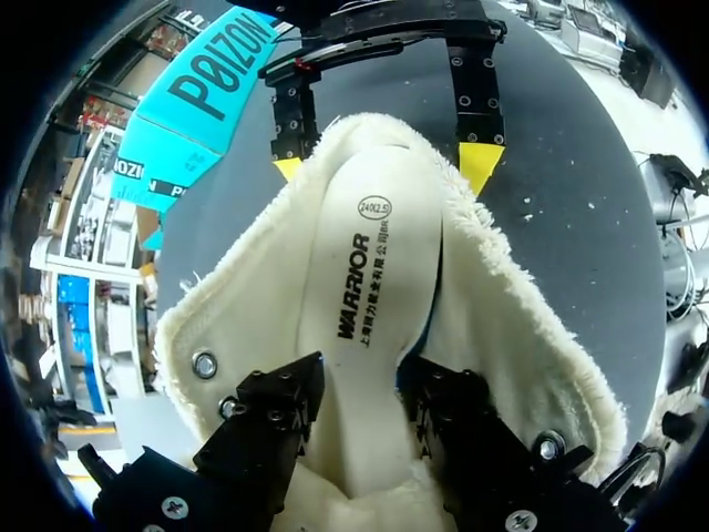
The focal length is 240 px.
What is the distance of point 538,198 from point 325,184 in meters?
0.114

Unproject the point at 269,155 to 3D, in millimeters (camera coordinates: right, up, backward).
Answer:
(-89, 115, -199)

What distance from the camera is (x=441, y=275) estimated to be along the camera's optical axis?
97 millimetres

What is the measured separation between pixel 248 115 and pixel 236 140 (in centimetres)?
4.3

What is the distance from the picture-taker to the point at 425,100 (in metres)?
0.131

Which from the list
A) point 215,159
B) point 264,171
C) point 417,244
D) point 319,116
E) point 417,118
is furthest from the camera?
point 215,159

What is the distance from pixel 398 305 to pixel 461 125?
3.22 inches

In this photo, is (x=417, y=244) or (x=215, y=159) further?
(x=215, y=159)

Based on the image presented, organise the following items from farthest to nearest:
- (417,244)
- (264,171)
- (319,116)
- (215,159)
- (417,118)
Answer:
(215,159) > (264,171) > (319,116) > (417,118) > (417,244)

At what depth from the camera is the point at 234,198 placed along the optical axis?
0.714 feet

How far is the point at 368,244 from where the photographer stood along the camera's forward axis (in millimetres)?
105

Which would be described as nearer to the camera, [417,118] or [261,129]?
[417,118]

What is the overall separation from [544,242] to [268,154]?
9.37 inches

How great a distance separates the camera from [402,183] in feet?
0.337

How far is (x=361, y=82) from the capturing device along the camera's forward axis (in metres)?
0.160

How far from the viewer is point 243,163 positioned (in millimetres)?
222

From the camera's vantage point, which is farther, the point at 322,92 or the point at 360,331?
the point at 322,92

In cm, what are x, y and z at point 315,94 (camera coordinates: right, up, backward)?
(-4.6, 18.1, -18.6)

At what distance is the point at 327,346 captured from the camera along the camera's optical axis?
106 mm

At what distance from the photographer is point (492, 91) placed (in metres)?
0.063

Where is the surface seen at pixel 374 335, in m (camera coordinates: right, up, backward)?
(0.007, -0.028, -0.102)

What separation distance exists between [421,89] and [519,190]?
10.7cm

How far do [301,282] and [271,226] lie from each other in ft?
0.099
